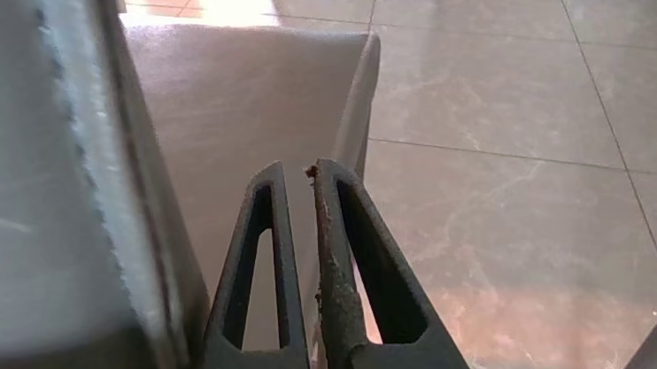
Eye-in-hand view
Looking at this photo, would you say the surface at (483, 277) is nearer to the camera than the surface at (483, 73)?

Yep

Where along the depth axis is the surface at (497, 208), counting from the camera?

123 cm

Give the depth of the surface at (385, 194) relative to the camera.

124 cm

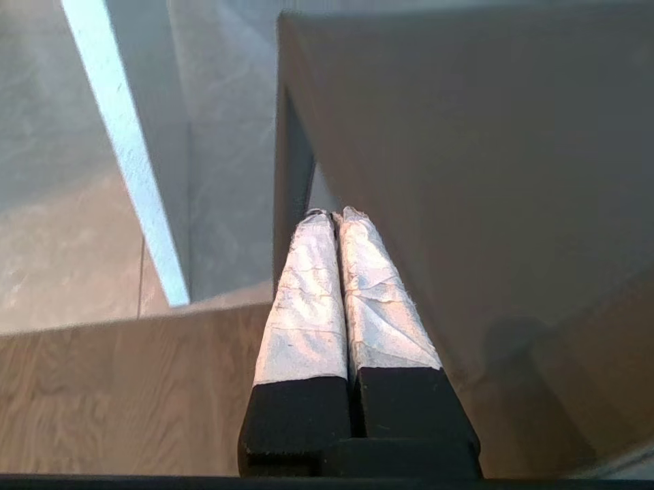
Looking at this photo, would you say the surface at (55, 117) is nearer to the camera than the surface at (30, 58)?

Yep

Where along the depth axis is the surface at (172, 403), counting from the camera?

76 cm

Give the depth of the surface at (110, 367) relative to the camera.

78 cm

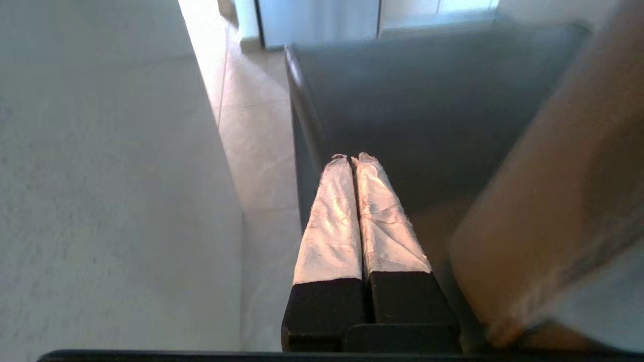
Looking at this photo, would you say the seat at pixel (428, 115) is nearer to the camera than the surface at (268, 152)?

Yep

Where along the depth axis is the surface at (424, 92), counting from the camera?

36 cm

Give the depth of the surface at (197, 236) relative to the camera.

54 cm

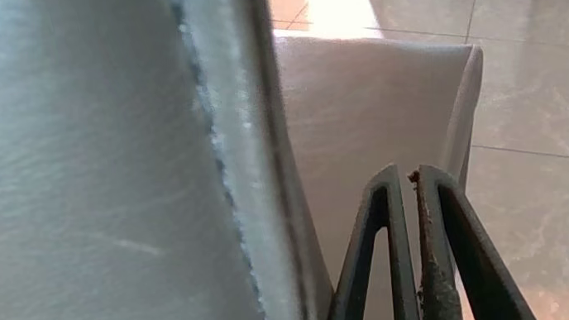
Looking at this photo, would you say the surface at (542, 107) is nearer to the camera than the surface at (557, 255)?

Nope

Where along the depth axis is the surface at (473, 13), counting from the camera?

192 cm

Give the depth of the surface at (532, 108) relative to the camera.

140 cm

